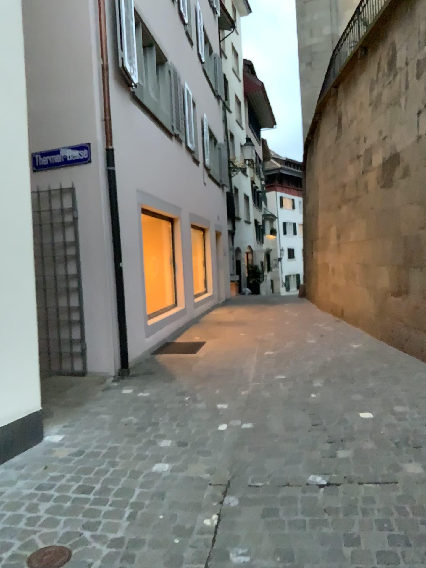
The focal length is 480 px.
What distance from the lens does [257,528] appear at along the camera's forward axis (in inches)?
89.5

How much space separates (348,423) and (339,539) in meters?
1.38

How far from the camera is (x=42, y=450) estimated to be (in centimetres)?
316

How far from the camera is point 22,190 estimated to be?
320 cm

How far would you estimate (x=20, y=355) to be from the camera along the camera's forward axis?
3.19 metres

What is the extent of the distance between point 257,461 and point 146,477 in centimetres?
69

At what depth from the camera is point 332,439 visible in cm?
320

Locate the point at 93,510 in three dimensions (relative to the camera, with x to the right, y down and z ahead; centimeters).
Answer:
(-62, 120, 246)

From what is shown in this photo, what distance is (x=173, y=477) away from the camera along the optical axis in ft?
9.25

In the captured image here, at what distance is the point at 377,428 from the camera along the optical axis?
332 cm

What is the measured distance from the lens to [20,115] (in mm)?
3227

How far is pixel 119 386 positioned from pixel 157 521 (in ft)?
8.16

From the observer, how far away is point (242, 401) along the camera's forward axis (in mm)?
4156

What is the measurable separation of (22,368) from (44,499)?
94 cm

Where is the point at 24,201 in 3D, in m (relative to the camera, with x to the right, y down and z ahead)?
(-1.27, -0.51, 3.21)

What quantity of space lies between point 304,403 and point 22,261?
97.2 inches

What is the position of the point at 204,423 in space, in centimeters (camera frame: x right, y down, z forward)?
(-6, 112, 366)
